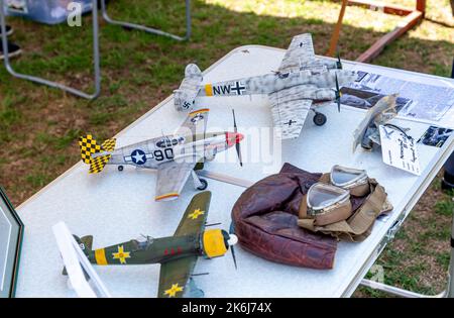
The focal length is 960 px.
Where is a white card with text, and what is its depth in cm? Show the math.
Location: (400, 149)
Opposite edges: (380, 125), (419, 175)
Size in pixels = sqrt((419 - 380)**2 + (175 - 125)**2) = 63 px
True size ~ 11.6 cm
Distance from the camera = focal length * true size / size in pixels = 960 * 11.6 / 63 = 176.8 cm
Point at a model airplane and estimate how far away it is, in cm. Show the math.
Location: (278, 86)
Opposite edges: (174, 92), (353, 80)
Size in pixels = sqrt((353 - 174)**2 + (92 - 80)**2) = 179 px
True size ~ 37.1 cm
Distance from the camera = focal length * true size / size in pixels = 960 * 37.1 / 179 = 199.0 cm
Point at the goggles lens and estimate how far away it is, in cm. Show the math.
Location: (325, 196)
Opposite edges: (308, 198), (349, 193)
Size in pixels = sqrt((349 - 308)**2 + (198 - 193)**2) = 41 px
True size ~ 6.9 cm
Distance from the camera = focal length * true size / size in pixels = 960 * 6.9 / 41 = 161.6 cm
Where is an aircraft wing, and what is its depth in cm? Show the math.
Location: (185, 265)
Opposite edges: (173, 296), (202, 192)
Size in pixels = sqrt((202 - 173)**2 + (296 - 192)**2) = 108 px
True size ~ 16.9 cm
Distance from the camera = focal length * true size / size in pixels = 960 * 16.9 / 108 = 150.2 cm
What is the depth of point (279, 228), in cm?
155.4
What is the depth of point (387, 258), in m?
2.336
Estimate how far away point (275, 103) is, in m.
1.958
